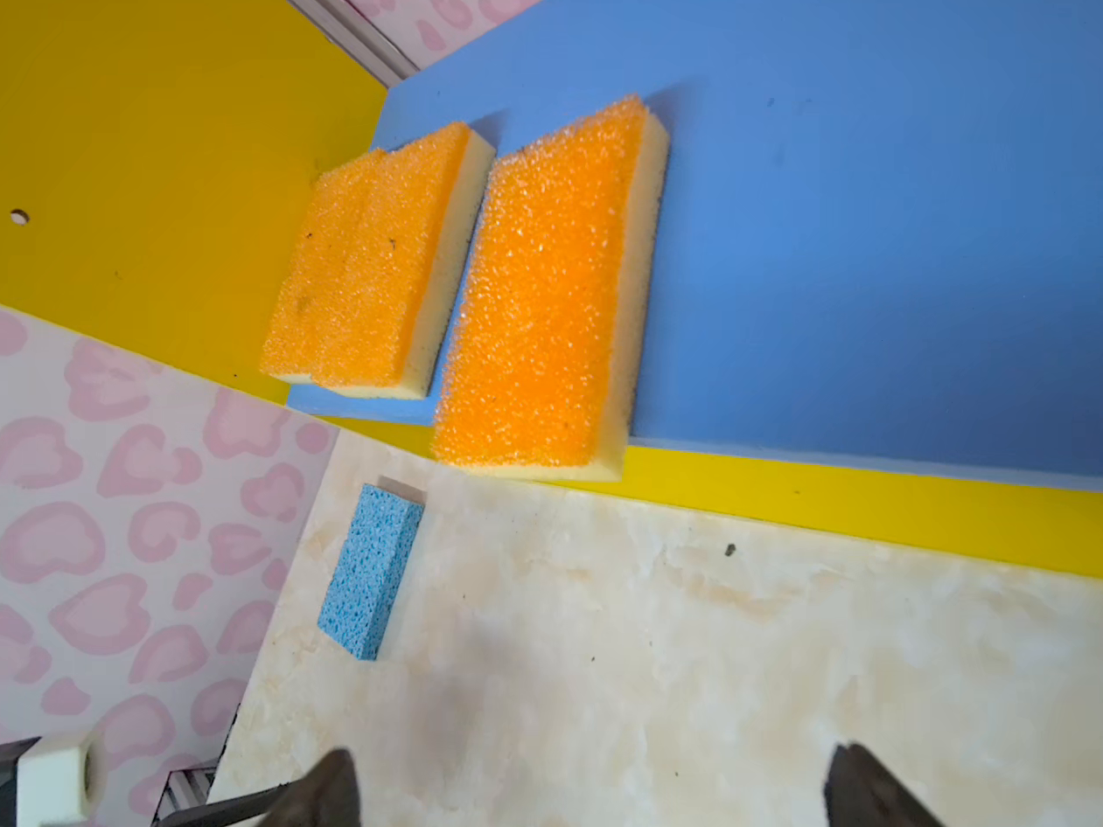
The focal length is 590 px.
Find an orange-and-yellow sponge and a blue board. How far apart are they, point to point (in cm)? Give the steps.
Orange-and-yellow sponge: pixel (540, 376), depth ~ 18.4 cm
Blue board: pixel (1047, 212), depth ~ 12.6 cm
Offset across the image ~ 11.6 cm
Depth offset = 18.4 - 12.6 = 5.8 cm
Straight-line distance = sqrt(offset across the image**2 + depth offset**2) = sqrt(11.6**2 + 5.8**2) = 13.0 cm
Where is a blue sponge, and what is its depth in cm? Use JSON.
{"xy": [388, 518], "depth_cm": 47.2}
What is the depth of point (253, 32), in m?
0.31
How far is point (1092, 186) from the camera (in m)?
0.12
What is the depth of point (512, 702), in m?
0.36
